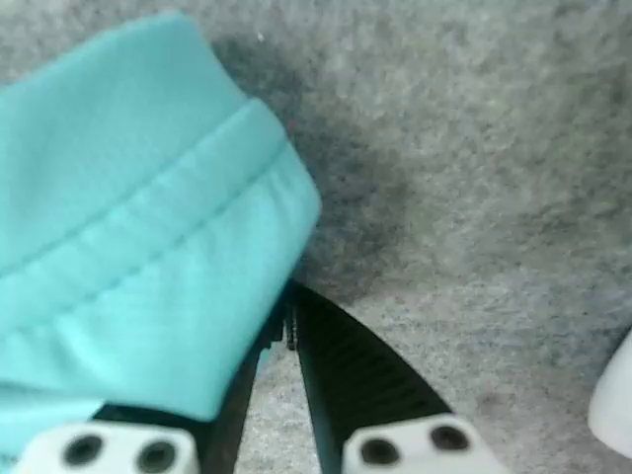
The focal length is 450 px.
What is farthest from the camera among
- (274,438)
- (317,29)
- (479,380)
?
(274,438)

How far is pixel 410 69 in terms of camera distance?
83mm

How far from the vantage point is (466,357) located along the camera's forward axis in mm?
127

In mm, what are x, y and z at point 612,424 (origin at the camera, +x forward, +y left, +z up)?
(120, -82, -52)

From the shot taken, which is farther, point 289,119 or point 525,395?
point 525,395

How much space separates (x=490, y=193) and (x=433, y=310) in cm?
3.6

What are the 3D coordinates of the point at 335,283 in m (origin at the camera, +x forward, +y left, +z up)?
(0.112, -0.006, -0.013)

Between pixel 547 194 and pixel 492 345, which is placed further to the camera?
pixel 492 345

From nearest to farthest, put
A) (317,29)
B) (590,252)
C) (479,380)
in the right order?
1. (317,29)
2. (590,252)
3. (479,380)

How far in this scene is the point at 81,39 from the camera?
0.082 metres

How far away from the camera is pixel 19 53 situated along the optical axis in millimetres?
83

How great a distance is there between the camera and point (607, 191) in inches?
3.75

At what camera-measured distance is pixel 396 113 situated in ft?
0.287

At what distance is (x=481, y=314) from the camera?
11.7 cm

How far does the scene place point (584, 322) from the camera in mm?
118

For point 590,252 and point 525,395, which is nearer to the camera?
point 590,252

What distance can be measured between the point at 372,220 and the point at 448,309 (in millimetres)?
35

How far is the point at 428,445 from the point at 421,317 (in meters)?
0.047

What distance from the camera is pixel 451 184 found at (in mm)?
96

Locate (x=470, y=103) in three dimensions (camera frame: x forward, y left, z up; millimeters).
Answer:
(86, -31, 24)

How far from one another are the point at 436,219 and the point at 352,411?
4.5 cm

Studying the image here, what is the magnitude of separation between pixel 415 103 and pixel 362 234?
1.25 inches

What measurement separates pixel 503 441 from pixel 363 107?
126mm
